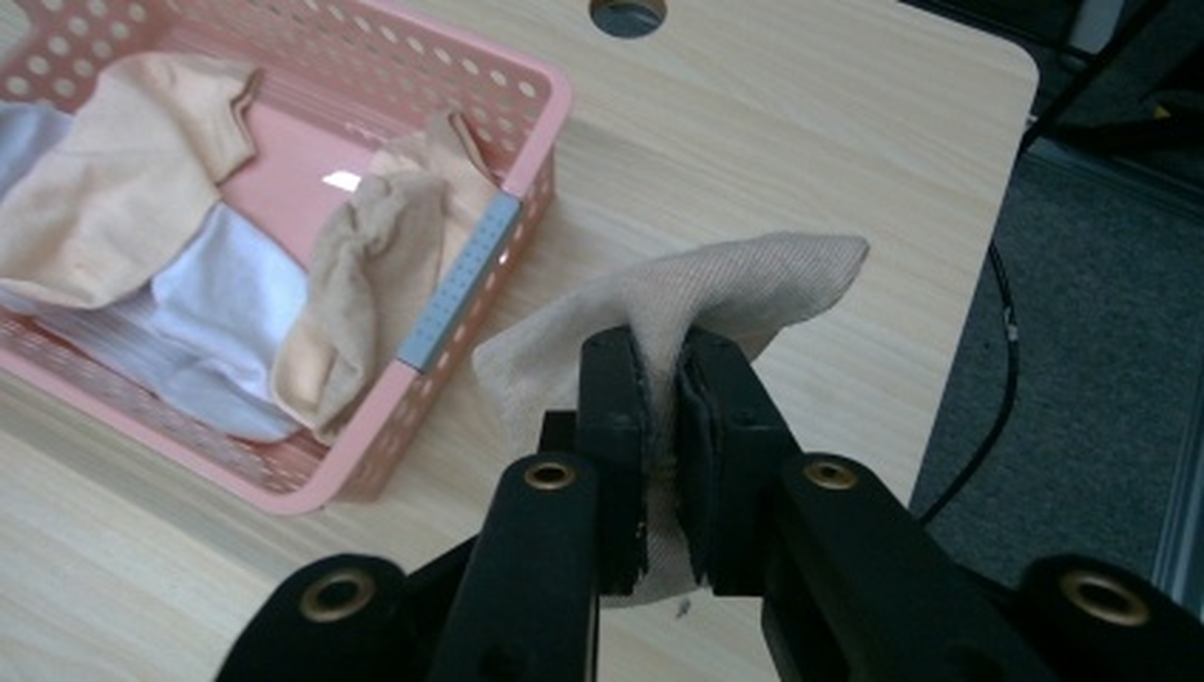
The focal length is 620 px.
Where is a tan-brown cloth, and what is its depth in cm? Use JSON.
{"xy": [106, 206], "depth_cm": 31.2}
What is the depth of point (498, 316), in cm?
32.0
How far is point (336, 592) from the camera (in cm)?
5.9
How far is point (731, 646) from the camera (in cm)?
27.1
